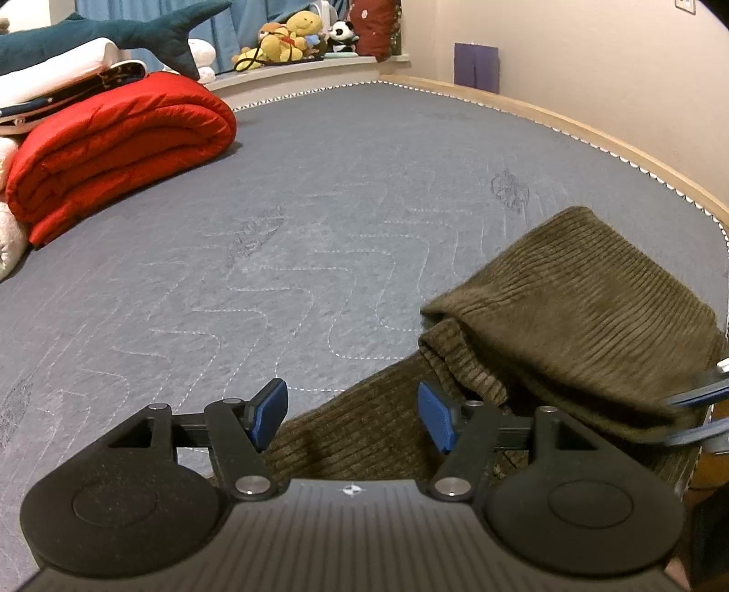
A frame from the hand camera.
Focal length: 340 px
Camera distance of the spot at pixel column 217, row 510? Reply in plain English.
From the lens, the spot at pixel column 217, row 510 is about 5.0 cm away.
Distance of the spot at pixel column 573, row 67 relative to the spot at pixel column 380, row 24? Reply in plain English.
The spot at pixel column 380, row 24 and the spot at pixel column 573, row 67 sit about 82.9 cm from each other.
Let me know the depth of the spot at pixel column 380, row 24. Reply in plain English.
Measured from the camera, the spot at pixel column 380, row 24 is 110.1 cm away.
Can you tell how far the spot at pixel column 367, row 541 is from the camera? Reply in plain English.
The spot at pixel column 367, row 541 sits 4.4 cm from the camera.
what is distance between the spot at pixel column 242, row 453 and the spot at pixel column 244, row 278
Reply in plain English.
The spot at pixel column 242, row 453 and the spot at pixel column 244, row 278 are 32.3 cm apart.
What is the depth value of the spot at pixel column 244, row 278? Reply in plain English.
The spot at pixel column 244, row 278 appears at a camera distance of 37.0 cm.
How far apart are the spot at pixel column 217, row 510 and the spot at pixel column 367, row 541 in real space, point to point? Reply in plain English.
Measured in 3D, the distance from the spot at pixel column 217, row 510 to the spot at pixel column 367, row 541 is 2.7 cm.
